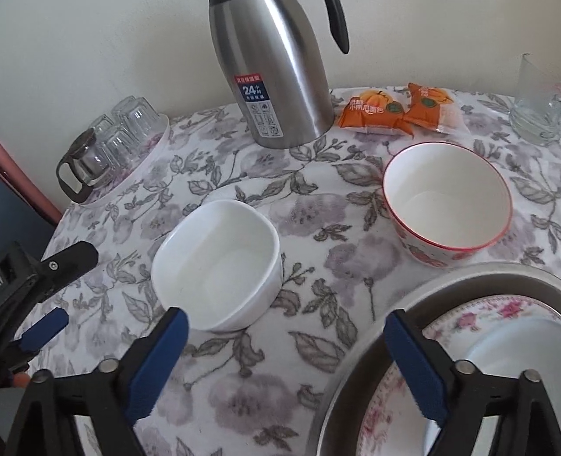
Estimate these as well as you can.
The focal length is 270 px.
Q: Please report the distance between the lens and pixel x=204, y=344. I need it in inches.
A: It's about 9.1 in away.
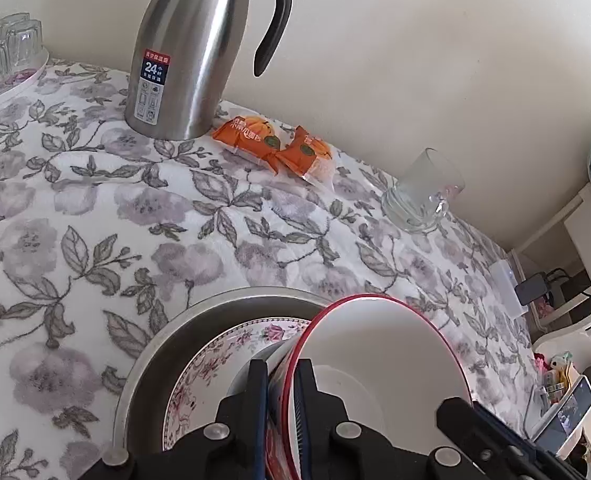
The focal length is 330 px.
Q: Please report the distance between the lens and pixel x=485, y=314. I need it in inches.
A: It's about 18.1 in away.
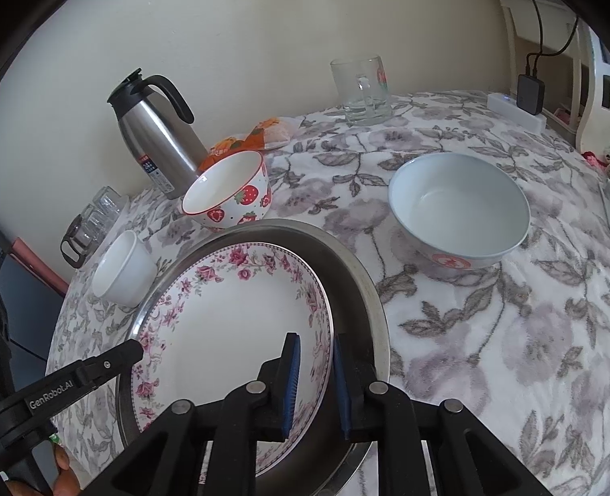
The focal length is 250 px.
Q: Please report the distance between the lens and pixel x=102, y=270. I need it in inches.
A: It's about 11.5 in away.
